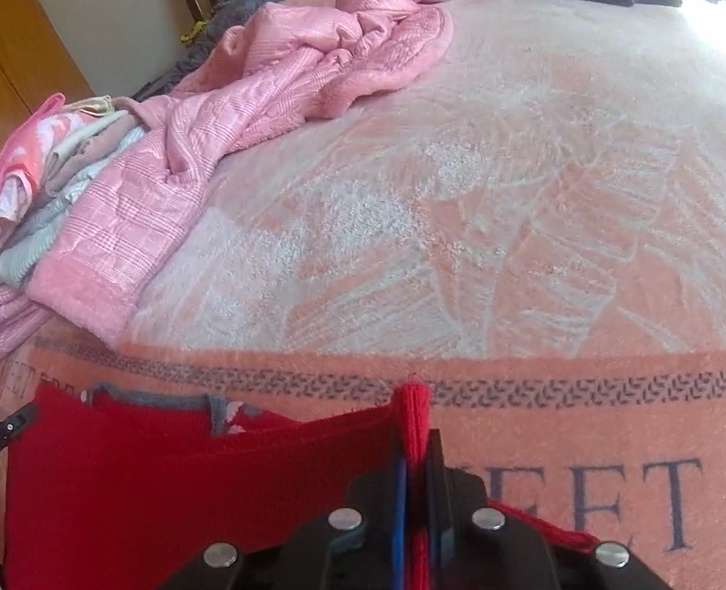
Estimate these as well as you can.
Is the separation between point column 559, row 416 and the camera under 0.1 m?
No
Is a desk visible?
No
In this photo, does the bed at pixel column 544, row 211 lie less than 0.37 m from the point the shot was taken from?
Yes
